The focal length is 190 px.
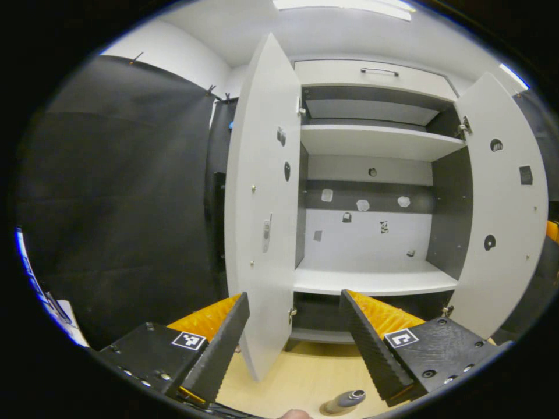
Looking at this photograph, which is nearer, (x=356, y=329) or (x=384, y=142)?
(x=356, y=329)

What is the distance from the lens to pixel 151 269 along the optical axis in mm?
649

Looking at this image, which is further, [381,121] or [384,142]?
[381,121]

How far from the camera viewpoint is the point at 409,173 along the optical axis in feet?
1.732

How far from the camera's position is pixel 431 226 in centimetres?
50.1

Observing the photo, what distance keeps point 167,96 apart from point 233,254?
0.986 meters

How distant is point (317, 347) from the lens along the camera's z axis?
43.5 centimetres

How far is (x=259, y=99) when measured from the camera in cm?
19.4

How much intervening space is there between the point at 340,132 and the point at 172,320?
44.92 inches

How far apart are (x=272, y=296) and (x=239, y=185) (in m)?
0.212

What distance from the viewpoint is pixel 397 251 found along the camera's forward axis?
1.819ft

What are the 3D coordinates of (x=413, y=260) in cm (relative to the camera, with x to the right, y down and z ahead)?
(48.5, 21.3, 53.0)

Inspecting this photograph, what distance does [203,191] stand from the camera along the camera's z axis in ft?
3.140

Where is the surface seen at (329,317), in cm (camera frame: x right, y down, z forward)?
(14.7, 38.3, 47.5)

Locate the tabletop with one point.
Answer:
[297,378]

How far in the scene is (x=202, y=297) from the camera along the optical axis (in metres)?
0.891

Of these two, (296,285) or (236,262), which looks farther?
(296,285)

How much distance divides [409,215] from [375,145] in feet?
0.994
